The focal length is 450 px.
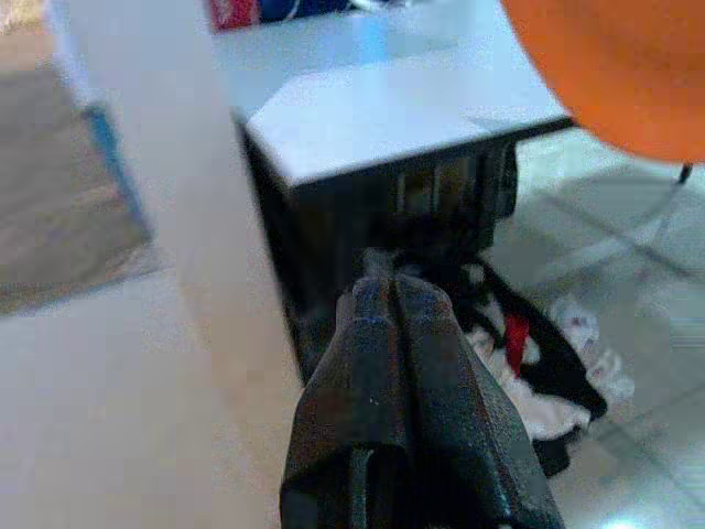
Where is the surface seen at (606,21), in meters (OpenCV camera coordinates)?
(0.107, -0.104, 0.193)

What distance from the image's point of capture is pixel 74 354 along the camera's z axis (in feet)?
1.327

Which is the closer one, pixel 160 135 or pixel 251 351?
pixel 160 135

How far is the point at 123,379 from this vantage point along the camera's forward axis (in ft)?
1.461

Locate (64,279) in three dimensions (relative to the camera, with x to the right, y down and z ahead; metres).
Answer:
(-0.226, 0.012, 0.350)

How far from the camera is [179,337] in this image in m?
0.438

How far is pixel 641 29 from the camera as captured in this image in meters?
0.185

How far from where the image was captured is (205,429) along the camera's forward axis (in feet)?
1.761

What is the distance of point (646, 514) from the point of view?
782 millimetres

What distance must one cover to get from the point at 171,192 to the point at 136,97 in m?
0.074

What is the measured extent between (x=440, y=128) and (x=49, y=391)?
1.428ft

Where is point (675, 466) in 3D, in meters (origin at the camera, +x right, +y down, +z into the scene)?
(0.589, 0.373, 0.830)

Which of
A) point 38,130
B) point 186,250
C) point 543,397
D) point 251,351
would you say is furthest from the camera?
point 543,397

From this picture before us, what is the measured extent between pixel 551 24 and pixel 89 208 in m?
0.314

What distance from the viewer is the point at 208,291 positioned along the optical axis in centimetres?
41.6

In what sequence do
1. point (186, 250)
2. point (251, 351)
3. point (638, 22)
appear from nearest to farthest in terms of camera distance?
point (638, 22)
point (186, 250)
point (251, 351)

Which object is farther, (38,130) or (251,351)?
(251,351)

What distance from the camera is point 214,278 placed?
16.11 inches

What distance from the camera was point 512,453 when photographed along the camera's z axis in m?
0.060

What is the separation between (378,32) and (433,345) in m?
0.843

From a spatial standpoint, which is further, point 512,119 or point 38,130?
point 512,119

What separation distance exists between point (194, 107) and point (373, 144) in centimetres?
14.7

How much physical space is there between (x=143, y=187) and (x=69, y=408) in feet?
0.833
